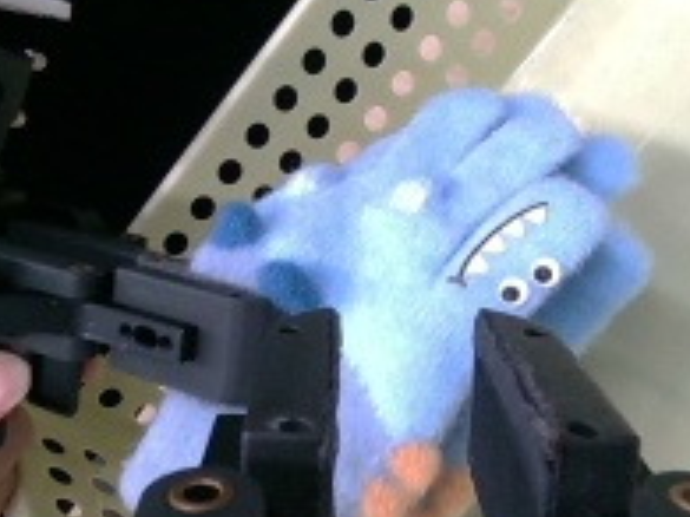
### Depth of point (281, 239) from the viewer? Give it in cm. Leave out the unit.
16.9

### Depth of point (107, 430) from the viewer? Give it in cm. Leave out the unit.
26.8

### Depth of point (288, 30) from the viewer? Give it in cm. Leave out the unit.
24.7

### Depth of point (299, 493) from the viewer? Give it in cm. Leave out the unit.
7.0

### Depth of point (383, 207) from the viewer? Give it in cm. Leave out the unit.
17.0

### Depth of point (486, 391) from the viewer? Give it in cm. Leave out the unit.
9.8

